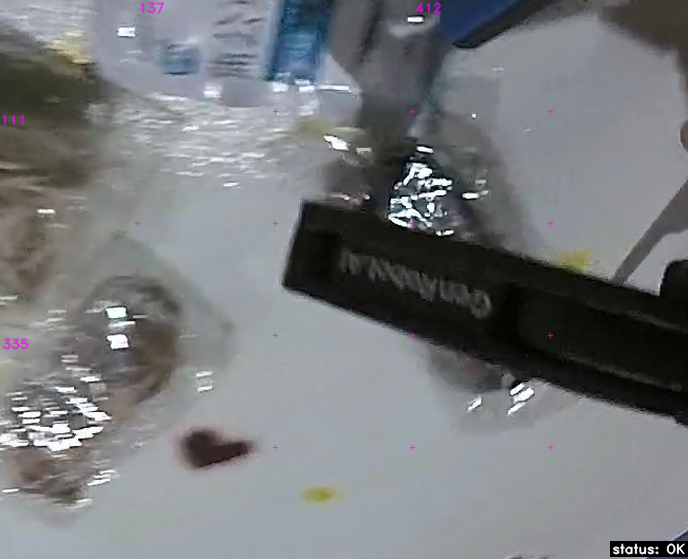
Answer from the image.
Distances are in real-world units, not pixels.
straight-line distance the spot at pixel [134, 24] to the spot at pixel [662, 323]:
5.7 inches.
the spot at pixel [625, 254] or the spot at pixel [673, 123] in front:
The spot at pixel [673, 123].
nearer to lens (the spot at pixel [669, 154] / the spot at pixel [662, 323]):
The spot at pixel [662, 323].
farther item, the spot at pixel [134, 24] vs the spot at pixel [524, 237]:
The spot at pixel [524, 237].
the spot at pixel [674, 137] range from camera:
9.8 inches.
